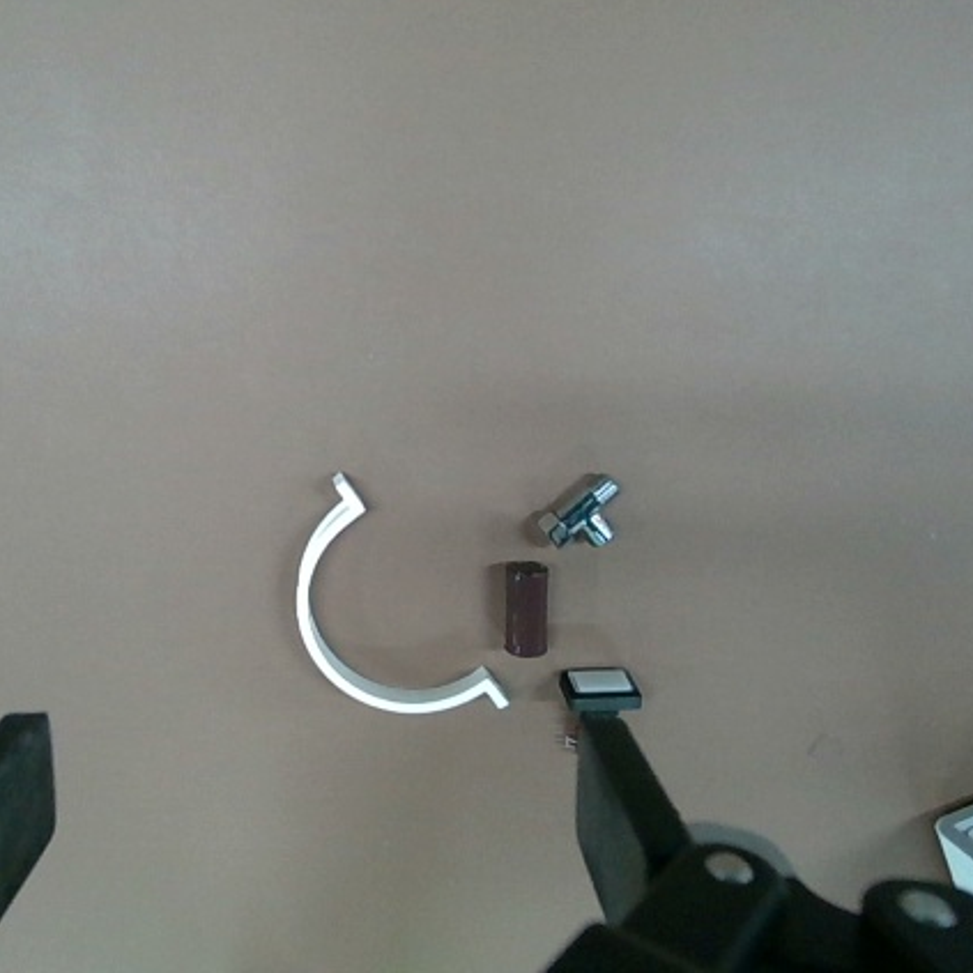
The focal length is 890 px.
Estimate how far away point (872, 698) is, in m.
0.66
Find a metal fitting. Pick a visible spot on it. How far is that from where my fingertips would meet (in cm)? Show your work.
Where the fingertips would meet: at (314, 767), depth: about 16.4 cm
Metal fitting: at (576, 518), depth: about 60.9 cm
Ahead = object depth - fingertip depth = 60.9 - 16.4 = 44.5 cm
Right of the fingertips: about 15.1 cm
Down from the fingertips: about -0.2 cm
Total distance = sqrt(ahead^2 + right^2 + down^2) = sqrt(44.5^2 + 15.1^2 + (-0.2)^2) = 47.0 cm
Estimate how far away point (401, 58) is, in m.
0.58
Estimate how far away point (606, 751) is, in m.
0.14
